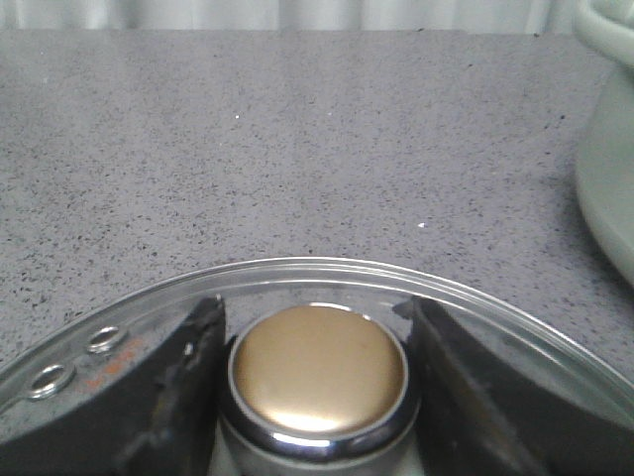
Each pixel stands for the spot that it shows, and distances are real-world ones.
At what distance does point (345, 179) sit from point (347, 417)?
0.787 ft

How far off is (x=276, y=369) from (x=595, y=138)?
21.6 cm

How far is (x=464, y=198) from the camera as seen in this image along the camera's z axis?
308mm

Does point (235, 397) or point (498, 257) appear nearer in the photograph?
point (235, 397)

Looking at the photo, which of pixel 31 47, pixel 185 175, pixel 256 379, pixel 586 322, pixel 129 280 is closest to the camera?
pixel 256 379

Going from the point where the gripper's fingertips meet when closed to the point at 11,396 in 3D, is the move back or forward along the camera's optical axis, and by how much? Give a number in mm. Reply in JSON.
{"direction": "forward", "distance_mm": 65}

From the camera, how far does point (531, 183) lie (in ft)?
1.052

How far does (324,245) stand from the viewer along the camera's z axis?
0.896 ft

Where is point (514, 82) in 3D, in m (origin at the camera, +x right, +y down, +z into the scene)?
(0.179, -0.123, 0.447)

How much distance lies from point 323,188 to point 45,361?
182 millimetres

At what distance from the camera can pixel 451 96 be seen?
42.5cm

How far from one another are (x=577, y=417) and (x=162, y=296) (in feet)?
0.636

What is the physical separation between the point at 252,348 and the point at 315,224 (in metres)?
0.182

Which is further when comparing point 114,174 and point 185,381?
point 114,174

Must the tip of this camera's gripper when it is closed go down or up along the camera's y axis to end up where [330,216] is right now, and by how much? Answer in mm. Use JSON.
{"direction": "up", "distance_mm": 34}

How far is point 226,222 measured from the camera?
28.9 centimetres

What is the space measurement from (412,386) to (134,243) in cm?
21.3

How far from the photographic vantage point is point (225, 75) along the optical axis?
460mm

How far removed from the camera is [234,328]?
0.218 meters

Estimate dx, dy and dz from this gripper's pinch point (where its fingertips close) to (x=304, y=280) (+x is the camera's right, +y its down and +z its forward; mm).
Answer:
(-6, 0, 142)

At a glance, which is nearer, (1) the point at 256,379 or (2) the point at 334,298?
(1) the point at 256,379

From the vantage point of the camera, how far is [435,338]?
9.2 centimetres

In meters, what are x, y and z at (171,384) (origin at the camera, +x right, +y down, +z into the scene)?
(-0.022, 0.025, 0.075)

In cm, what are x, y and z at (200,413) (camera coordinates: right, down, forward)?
(-2.1, 3.5, 8.8)

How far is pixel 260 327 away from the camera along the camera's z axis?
0.117m

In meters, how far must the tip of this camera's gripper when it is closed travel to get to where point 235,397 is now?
0.024

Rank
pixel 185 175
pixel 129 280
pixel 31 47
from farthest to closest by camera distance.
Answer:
pixel 31 47 → pixel 185 175 → pixel 129 280
